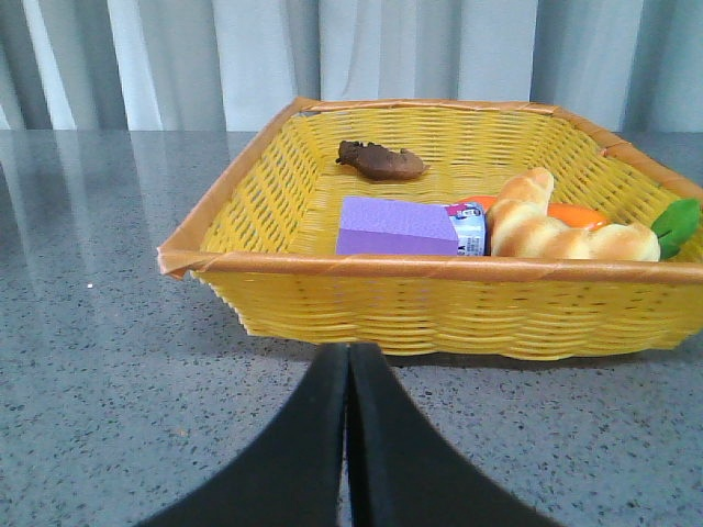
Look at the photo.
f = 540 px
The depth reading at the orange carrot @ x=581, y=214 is 34.8 cm.
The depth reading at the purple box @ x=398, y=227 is 28.4 cm.
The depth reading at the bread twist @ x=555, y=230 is 30.7 cm.
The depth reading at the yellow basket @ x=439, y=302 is 25.0 cm.
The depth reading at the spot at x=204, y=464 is 23.4 cm.
